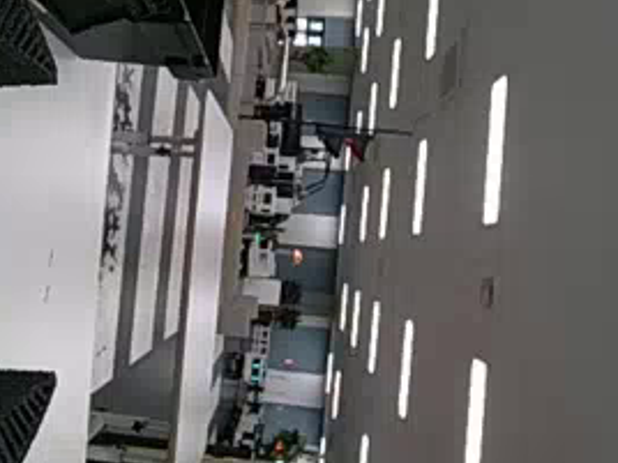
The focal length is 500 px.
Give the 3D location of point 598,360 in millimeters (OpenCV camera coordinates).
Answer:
(1546, 699, 2921)

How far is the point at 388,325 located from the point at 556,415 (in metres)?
4.82

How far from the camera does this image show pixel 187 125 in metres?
4.39

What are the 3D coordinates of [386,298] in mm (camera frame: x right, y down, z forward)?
(1232, 1099, 8477)

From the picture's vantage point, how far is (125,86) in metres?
2.72

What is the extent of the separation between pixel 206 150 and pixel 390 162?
7.78 metres

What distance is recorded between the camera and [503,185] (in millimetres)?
4377

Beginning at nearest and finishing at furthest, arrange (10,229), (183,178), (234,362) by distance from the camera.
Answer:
1. (10,229)
2. (183,178)
3. (234,362)

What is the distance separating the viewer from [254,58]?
25.235 ft

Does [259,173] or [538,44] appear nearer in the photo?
[538,44]

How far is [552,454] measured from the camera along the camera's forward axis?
3254 mm

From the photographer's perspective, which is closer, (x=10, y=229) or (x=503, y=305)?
(x=10, y=229)

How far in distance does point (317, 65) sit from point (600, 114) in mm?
9801

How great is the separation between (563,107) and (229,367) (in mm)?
8568

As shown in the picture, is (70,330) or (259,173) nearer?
(70,330)

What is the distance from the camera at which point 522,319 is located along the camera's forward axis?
382.0cm

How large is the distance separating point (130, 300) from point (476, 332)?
120.25 inches

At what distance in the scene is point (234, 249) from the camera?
25.849 feet

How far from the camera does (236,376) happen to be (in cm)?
1097.8

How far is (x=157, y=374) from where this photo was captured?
156.76 inches

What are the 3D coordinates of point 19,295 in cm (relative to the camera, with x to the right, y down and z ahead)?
(-26.4, 5.9, 42.5)

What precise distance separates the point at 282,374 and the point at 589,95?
462.66 inches

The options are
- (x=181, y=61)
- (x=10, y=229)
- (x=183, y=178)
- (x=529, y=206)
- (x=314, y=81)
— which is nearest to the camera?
(x=10, y=229)
